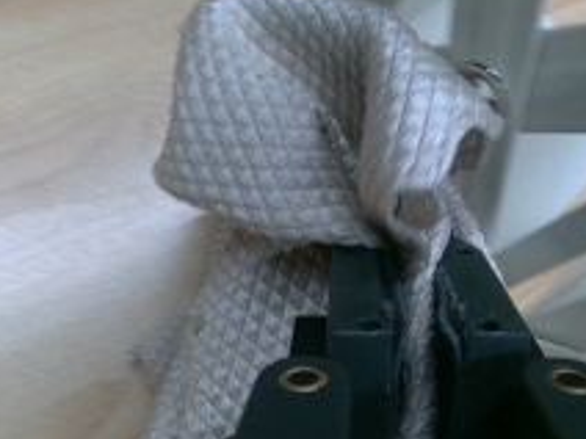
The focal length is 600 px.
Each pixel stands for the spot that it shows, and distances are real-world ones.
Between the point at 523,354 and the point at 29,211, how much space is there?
0.13 meters

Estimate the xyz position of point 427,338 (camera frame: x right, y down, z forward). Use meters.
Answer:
(0.020, 0.017, 0.086)

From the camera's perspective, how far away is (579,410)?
61 millimetres

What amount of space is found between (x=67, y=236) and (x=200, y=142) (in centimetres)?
7.4

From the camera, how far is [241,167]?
0.10 metres

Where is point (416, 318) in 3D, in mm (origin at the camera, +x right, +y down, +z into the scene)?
(18, 15, 88)

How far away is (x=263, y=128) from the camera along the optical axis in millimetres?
101

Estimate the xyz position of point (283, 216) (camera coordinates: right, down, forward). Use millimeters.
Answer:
(-1, 0, 101)

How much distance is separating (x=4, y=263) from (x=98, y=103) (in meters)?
0.05

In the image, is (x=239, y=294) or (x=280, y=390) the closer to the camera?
(x=280, y=390)

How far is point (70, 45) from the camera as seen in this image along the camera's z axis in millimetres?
179

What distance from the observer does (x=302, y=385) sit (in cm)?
7.1

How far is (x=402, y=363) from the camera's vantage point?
8.5 centimetres

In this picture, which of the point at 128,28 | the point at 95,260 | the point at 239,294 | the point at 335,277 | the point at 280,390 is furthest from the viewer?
the point at 128,28

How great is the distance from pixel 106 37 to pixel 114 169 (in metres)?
0.04

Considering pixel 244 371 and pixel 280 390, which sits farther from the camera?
pixel 244 371

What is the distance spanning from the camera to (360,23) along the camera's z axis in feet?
0.33

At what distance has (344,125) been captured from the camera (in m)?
0.11

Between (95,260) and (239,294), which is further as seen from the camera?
(95,260)

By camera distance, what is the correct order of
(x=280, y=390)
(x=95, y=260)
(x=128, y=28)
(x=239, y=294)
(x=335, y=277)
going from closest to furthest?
1. (x=280, y=390)
2. (x=335, y=277)
3. (x=239, y=294)
4. (x=95, y=260)
5. (x=128, y=28)

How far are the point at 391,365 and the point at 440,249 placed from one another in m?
0.02

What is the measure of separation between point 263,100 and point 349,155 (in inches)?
0.67

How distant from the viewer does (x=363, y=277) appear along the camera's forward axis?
9.0cm
